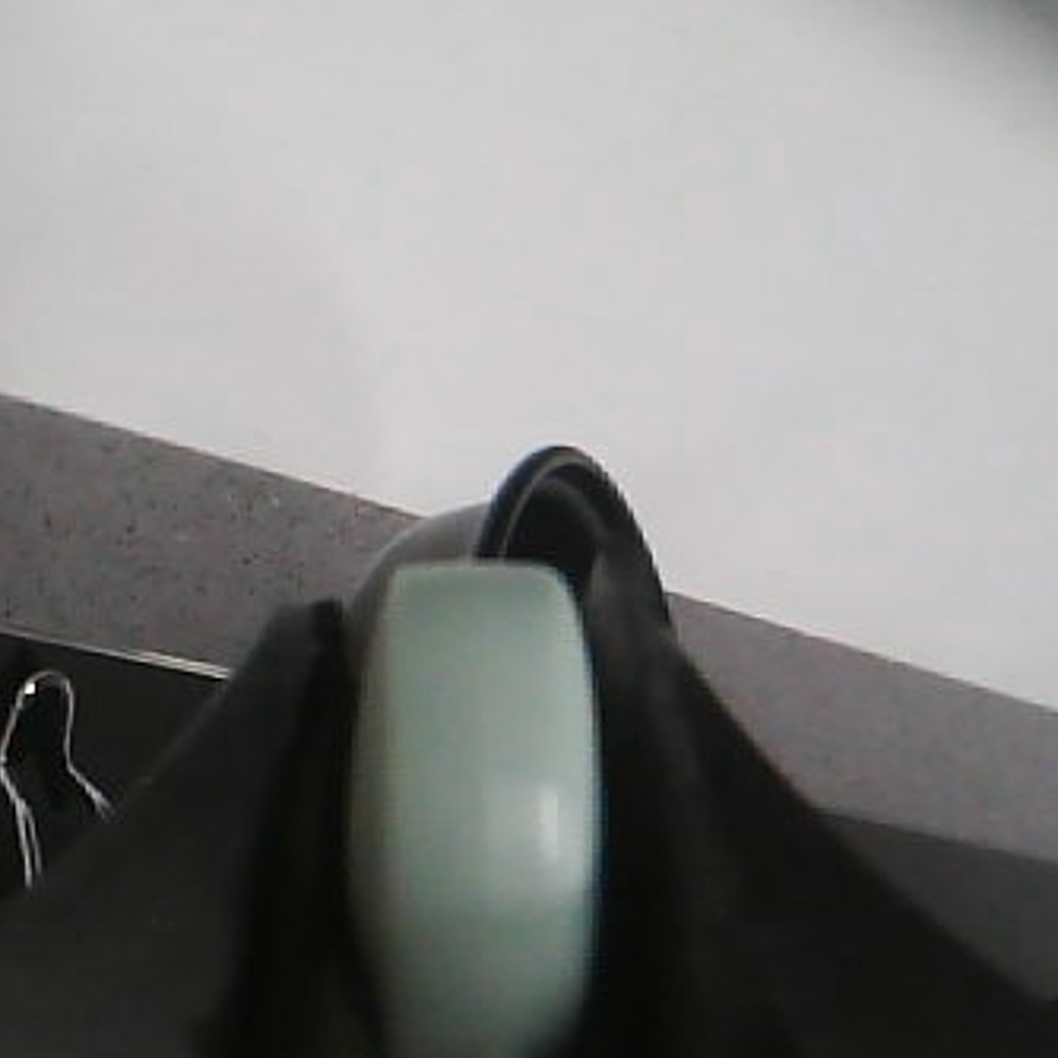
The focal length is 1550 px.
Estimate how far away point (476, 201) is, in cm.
47.9
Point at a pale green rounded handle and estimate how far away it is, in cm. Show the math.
Position in the image: (476, 774)
Edge pixels: (350, 836), (597, 836)
Apparent size = 597 - 350 = 247 px
True size ~ 1.4 cm
Depth = focal length * true size / apparent size = 1550 * 1.4 / 247 = 8.8 cm
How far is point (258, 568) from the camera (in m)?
0.498
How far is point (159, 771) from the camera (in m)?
0.089
